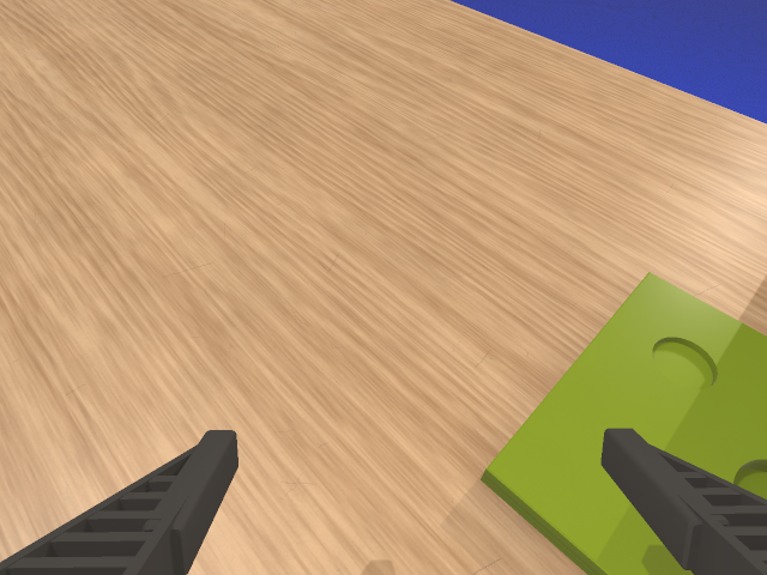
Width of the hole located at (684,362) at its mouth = 24 mm
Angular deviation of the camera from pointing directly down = 41 degrees
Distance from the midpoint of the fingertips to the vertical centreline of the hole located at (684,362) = 126 mm
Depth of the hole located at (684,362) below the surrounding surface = 3 mm
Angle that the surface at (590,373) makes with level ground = 0 degrees
